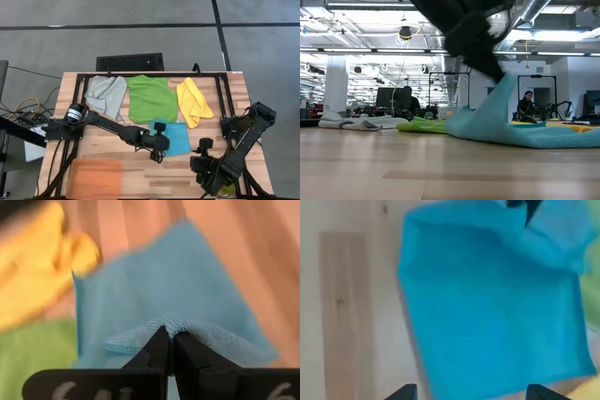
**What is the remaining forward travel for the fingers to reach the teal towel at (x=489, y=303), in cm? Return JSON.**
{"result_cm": 19.3}

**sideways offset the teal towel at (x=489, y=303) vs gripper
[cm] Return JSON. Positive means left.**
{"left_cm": -3.3}

